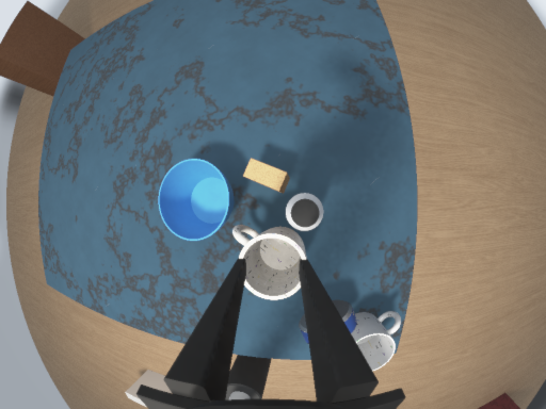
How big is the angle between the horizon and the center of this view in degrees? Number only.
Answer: 83
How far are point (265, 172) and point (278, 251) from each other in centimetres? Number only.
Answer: 13.4
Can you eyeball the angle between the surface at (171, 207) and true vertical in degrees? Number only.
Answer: 11
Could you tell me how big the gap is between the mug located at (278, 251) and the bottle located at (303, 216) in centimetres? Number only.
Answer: 1.0
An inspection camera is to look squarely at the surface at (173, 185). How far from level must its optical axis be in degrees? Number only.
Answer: 11
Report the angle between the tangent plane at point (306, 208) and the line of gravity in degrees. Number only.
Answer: 90
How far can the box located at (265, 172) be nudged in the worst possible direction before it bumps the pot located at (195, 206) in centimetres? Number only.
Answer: 2.3
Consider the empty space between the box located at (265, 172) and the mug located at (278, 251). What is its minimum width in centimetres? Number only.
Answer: 4.9
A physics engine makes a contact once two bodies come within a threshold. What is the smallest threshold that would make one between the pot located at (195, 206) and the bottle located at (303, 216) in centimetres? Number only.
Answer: 7.4
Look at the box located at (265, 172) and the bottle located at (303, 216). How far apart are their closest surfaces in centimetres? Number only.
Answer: 1.8
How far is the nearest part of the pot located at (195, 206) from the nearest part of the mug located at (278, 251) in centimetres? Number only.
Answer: 1.5
